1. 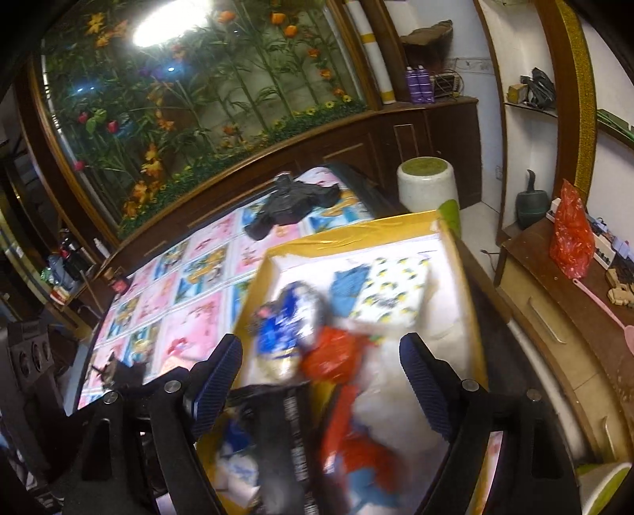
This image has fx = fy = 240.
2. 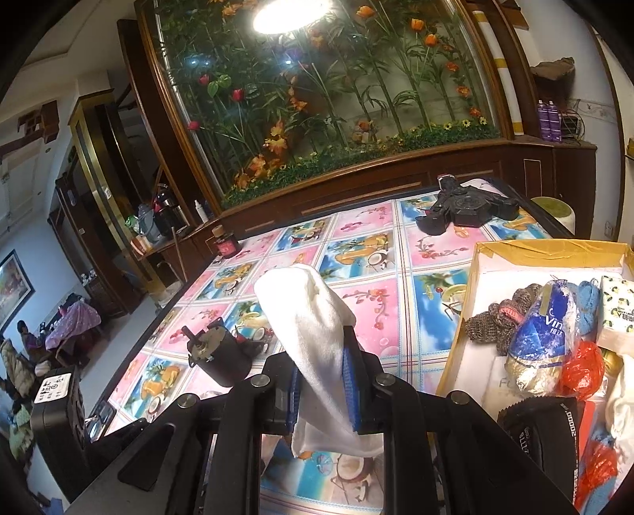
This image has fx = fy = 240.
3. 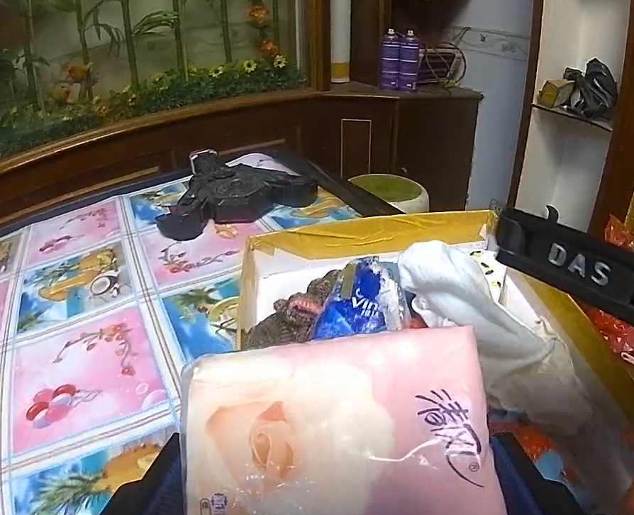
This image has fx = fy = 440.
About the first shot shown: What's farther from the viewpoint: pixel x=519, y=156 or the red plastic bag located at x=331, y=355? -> Pixel x=519, y=156
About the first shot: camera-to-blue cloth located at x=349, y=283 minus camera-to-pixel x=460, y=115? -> -81.8 centimetres
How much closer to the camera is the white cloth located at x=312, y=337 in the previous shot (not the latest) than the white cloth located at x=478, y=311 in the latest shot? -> 13.1 centimetres
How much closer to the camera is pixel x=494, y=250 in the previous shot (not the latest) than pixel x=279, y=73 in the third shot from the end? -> 76.5 centimetres
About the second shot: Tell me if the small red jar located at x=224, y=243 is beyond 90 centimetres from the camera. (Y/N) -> N
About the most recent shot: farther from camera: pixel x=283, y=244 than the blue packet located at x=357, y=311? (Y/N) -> Y
